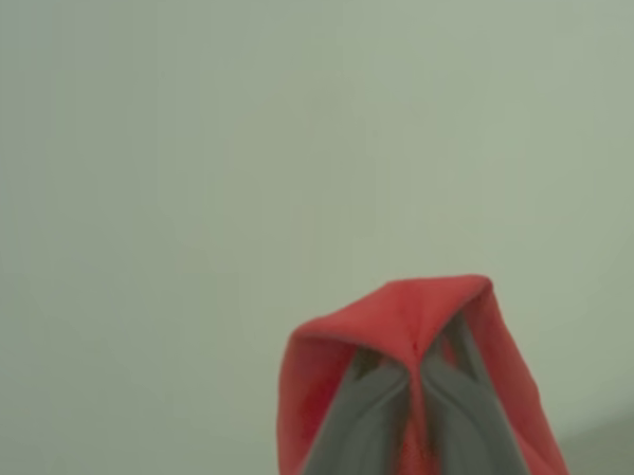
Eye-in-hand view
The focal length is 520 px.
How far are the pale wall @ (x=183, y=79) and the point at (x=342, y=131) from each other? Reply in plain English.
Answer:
A straight line from the pale wall @ (x=183, y=79) to the point at (x=342, y=131) would be 131 mm long.
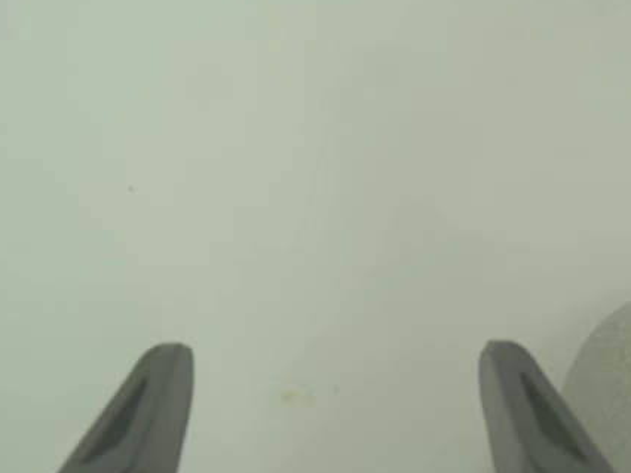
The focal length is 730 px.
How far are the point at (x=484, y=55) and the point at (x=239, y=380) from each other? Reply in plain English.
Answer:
A straight line from the point at (x=484, y=55) to the point at (x=239, y=380) would be 356 mm long.
